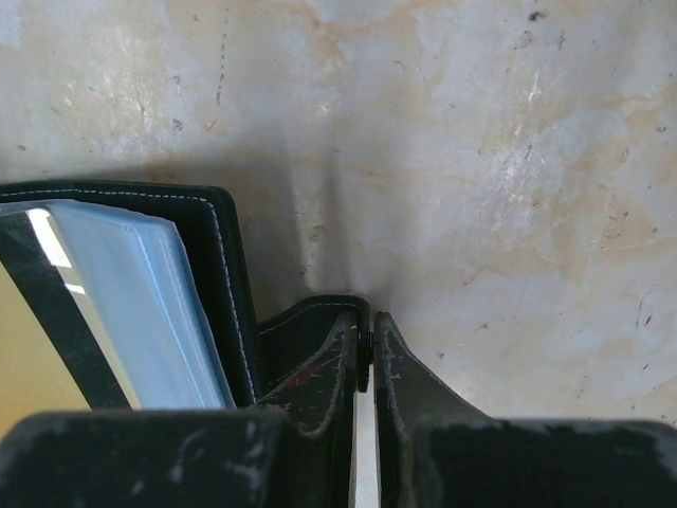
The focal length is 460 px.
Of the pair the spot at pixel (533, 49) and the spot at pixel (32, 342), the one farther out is the spot at pixel (32, 342).
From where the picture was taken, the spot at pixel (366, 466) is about one hundred seventy-seven millimetres away.
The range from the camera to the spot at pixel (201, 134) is one hundred thirty-three millimetres.
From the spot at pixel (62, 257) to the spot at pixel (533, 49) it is one hundred forty-four millimetres.
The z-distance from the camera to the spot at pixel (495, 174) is one hundred twenty-seven millimetres.
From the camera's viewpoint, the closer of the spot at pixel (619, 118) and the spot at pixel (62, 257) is the spot at pixel (619, 118).
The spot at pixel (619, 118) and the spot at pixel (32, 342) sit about one hundred ninety-one millimetres from each other.
